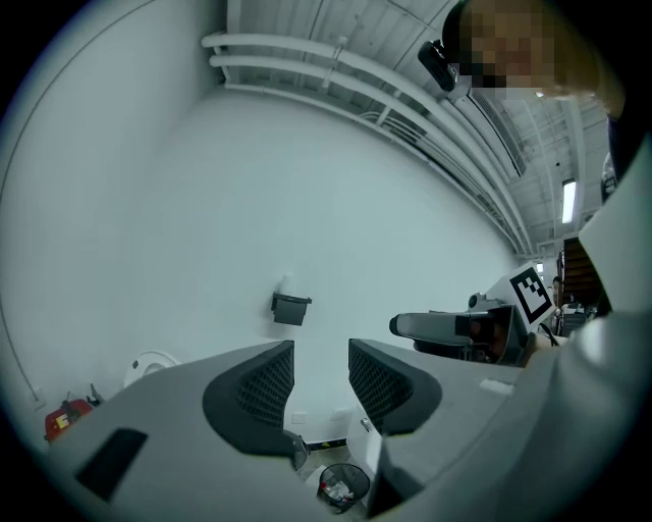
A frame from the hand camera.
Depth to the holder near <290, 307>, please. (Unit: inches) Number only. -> 26.2
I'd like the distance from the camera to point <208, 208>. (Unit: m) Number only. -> 0.686
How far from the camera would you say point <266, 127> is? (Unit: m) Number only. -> 0.847
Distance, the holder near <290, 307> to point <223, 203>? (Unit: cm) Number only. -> 65.7
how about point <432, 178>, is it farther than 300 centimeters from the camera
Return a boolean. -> false
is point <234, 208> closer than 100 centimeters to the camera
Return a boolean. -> true
